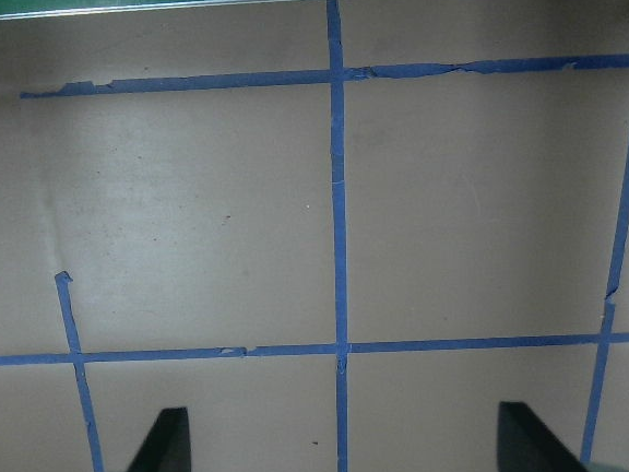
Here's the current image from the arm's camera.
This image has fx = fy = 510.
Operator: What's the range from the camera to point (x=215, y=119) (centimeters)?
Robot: 40.1 centimeters
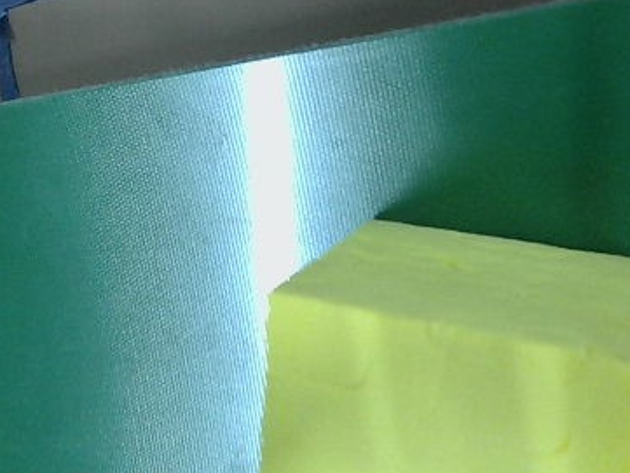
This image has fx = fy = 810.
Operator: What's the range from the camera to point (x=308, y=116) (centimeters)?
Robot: 18.3 centimeters
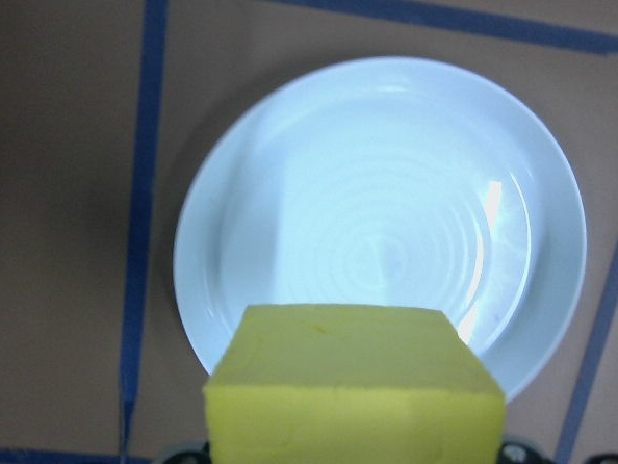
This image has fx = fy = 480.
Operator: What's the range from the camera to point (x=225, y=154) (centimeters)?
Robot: 21.2 centimeters
